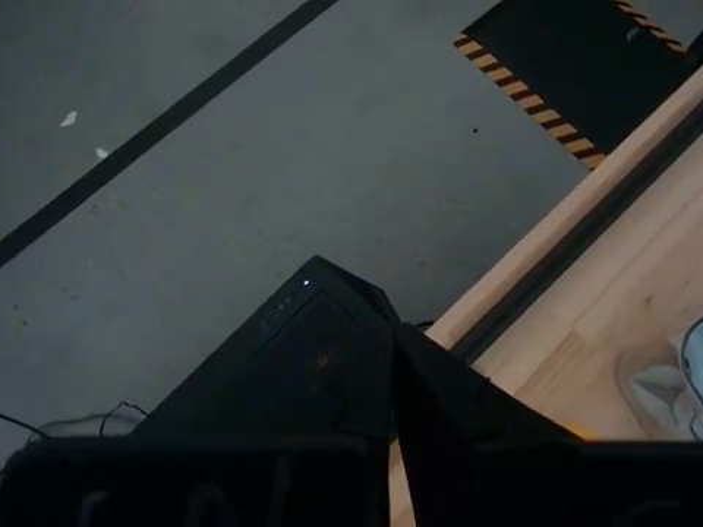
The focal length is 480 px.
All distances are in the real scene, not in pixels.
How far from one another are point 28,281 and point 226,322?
574mm

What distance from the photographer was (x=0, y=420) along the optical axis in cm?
120.4

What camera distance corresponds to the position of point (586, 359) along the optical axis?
1.224ft

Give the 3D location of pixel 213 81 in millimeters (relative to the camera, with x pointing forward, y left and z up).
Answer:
(1464, 427, 562)

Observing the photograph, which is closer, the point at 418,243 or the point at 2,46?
the point at 418,243

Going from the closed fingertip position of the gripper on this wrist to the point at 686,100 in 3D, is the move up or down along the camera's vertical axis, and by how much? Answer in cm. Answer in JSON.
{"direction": "up", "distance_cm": 16.7}

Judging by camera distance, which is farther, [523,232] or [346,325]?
[523,232]

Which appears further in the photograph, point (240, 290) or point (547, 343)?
point (240, 290)

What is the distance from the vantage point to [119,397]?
3.966 ft

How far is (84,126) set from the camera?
56.16 inches

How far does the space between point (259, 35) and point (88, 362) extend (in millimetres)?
1089

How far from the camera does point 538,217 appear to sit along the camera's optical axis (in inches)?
50.93

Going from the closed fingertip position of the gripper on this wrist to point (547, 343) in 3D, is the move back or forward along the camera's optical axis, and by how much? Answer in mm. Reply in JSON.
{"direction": "forward", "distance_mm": 269}

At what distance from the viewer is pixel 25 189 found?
4.516 feet

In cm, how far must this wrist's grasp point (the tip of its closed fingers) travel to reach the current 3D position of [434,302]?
115.2

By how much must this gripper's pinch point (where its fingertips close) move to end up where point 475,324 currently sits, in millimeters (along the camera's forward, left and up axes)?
(268, -88, -29)

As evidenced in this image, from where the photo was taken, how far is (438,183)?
133.7 centimetres

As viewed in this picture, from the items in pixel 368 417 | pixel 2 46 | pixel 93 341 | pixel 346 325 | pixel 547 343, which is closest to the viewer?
pixel 368 417

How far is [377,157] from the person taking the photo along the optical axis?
1368mm

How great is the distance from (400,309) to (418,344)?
3.796 feet

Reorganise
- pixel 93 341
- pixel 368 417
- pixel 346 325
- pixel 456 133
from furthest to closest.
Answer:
pixel 456 133
pixel 93 341
pixel 346 325
pixel 368 417

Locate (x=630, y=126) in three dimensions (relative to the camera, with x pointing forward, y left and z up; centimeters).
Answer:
(135.5, -80.5, 39.5)

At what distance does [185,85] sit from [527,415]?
5.231 ft

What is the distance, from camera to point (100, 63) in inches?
58.53

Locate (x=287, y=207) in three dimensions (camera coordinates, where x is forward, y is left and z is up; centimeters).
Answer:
(133.7, 17.9, 15.8)

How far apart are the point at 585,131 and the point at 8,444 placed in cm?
176.5

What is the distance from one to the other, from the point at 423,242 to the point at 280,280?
15.79 inches
